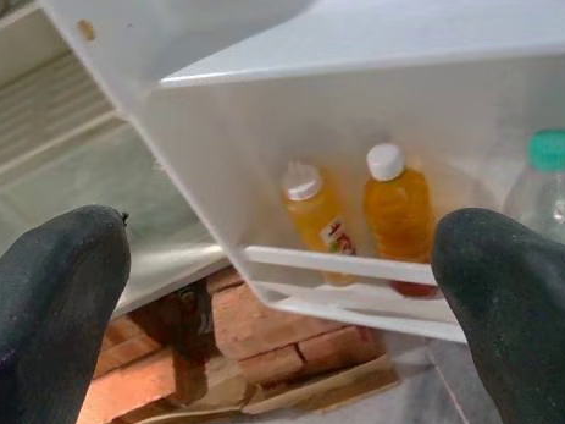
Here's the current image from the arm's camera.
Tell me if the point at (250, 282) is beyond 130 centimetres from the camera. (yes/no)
No.
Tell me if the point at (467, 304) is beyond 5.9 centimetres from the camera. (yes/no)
Yes.
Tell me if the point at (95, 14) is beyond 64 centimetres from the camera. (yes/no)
No.
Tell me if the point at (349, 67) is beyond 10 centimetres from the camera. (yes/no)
Yes.
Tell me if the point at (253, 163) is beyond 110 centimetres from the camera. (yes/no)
No.
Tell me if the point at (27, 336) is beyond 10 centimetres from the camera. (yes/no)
No.
